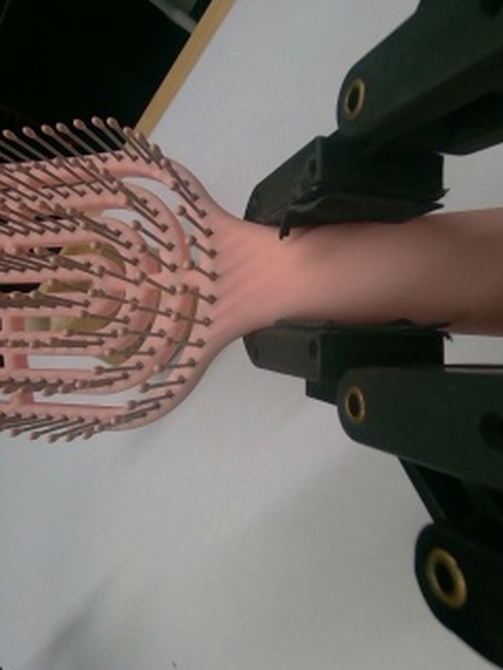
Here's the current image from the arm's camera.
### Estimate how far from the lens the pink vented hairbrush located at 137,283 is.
96 mm

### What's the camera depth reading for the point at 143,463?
310 mm

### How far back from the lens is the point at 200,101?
365 mm

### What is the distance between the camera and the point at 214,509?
250 mm

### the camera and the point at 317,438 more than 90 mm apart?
Yes

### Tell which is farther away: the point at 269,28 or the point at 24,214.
The point at 269,28

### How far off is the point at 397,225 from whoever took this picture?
87 mm

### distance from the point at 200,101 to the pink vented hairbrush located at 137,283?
325 mm

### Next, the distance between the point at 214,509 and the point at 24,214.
194 mm

